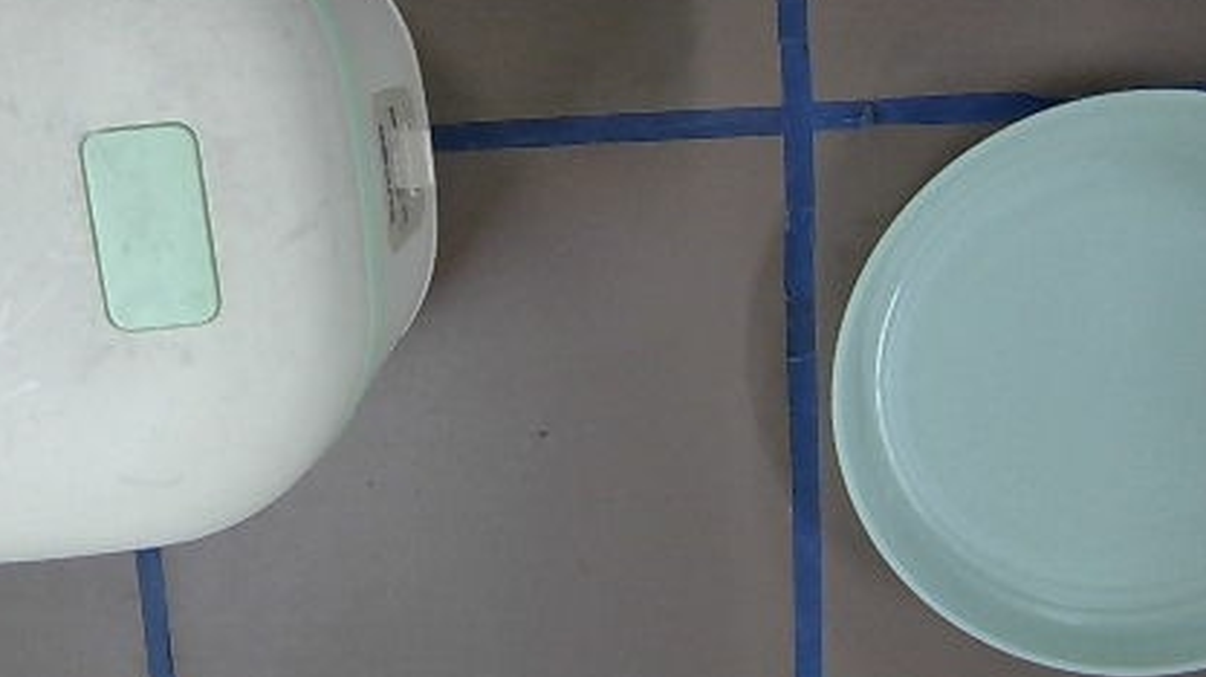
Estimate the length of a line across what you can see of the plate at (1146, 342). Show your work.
Physical size ~ 20.2 cm
Edges: (1142, 94), (1142, 672)
Size in pixels = 672 - 94 = 578 px
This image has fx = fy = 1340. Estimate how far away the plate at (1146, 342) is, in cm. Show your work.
Distance from the camera = focal length * physical size / size in pixels = 1340 * 20.2 / 578 = 46.8 cm
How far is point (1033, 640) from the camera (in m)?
0.470
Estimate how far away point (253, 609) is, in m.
0.513
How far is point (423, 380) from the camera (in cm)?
49.1
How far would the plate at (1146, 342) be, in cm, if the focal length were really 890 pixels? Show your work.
Distance from the camera = focal length * physical size / size in pixels = 890 * 20.2 / 578 = 31.1 cm
